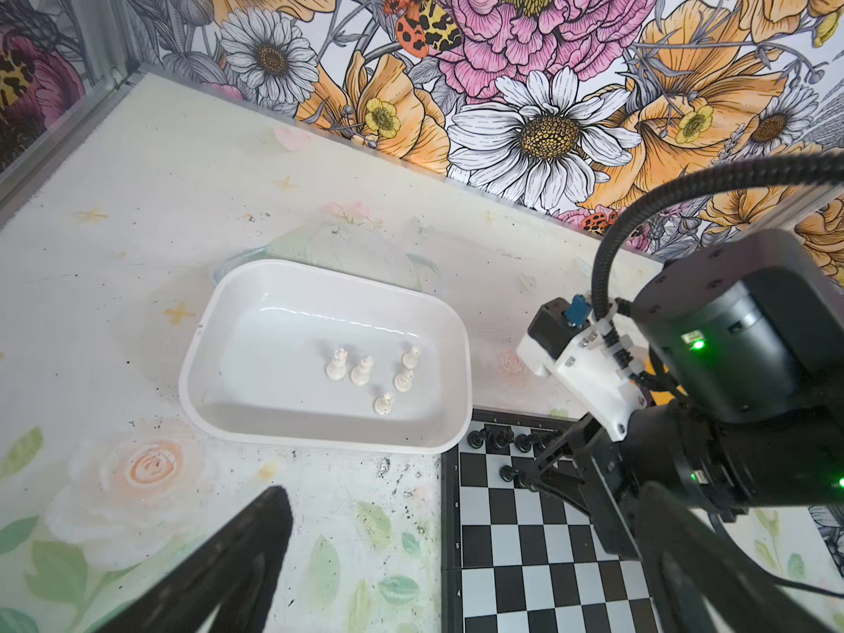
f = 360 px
Input: How far the fingers are from the white chessmen located at (336, 367)? Reply in plain English.
Output: The gap from the gripper tips to the white chessmen located at (336, 367) is around 31.4 centimeters.
Input: Relative to my fingertips, how far to the side is the white tray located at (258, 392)? Reply in plain English.
Output: Measured left/right from the fingertips, the white tray sits 19.5 centimeters to the left.
Input: Range to the white tray? Reply in plain English.
Output: From where the picture was taken, the white tray is about 34.1 centimeters away.
